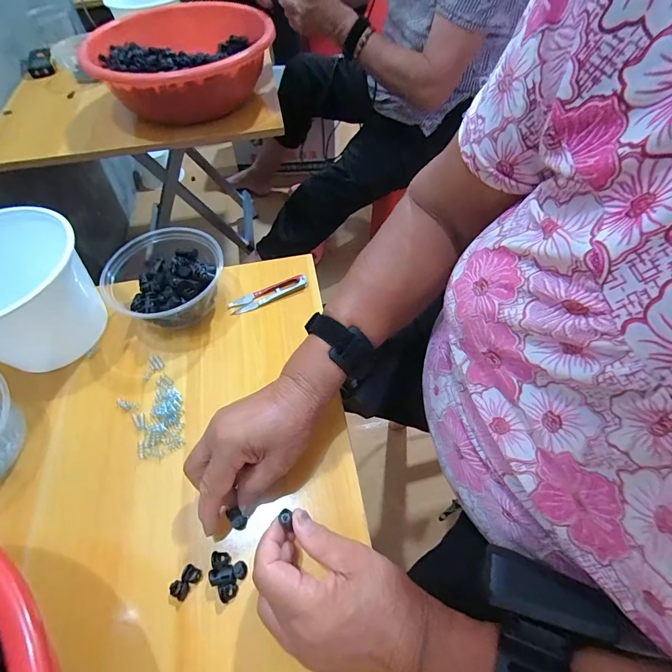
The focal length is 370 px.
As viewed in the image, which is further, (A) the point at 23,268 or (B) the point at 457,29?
(B) the point at 457,29

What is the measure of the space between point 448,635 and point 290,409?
180 mm

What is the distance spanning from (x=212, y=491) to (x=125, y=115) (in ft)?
2.472

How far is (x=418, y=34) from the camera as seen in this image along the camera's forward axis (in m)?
0.756

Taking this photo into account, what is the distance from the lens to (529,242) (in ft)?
0.707

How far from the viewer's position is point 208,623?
27.6cm

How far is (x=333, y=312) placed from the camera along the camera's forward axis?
0.337m

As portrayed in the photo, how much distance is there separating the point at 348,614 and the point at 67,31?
1207mm

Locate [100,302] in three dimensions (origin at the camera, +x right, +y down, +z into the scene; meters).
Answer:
(-0.276, -0.038, 0.416)

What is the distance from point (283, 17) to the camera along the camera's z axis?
0.739 meters

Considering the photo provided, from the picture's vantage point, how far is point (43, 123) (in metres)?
0.744

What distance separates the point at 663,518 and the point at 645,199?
0.461ft

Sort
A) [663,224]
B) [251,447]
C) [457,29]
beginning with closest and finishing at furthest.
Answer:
1. [663,224]
2. [251,447]
3. [457,29]

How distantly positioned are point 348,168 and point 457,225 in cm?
65.5

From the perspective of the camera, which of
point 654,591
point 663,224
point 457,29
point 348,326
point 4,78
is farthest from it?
point 4,78

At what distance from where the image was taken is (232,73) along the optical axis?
63.7 centimetres

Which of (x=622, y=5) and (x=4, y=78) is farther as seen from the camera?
(x=4, y=78)

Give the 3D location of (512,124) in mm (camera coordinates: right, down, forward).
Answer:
(105, -126, 234)

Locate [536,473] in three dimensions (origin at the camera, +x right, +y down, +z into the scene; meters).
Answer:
(0.123, 0.086, 0.236)

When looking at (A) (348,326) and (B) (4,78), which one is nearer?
(A) (348,326)

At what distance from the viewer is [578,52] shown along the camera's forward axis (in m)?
0.176

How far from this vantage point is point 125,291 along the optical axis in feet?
1.514

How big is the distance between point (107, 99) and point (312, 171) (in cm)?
74.6
